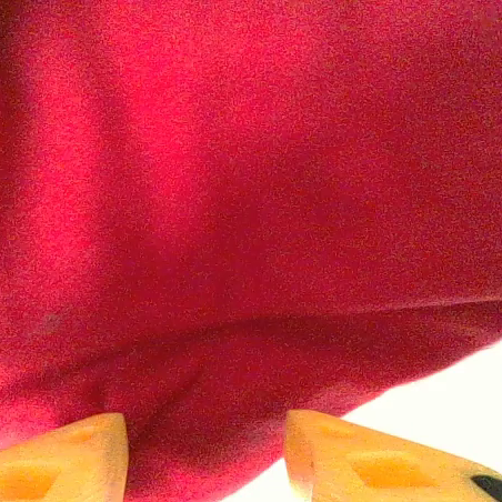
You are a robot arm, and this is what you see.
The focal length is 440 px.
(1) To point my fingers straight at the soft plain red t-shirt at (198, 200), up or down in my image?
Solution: up
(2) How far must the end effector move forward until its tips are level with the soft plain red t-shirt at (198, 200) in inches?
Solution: 0.7
